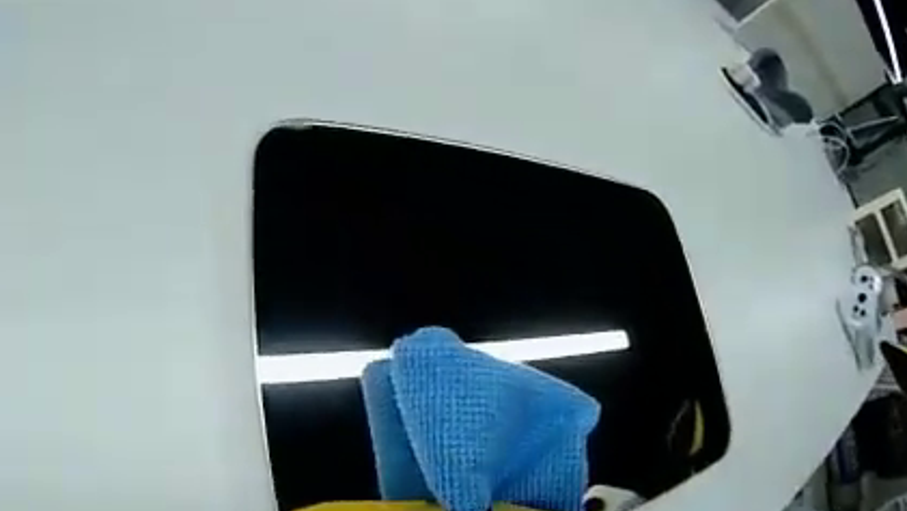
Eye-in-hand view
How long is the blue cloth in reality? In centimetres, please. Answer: 6.9 centimetres.
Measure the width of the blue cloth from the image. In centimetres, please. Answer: 4.2 centimetres.
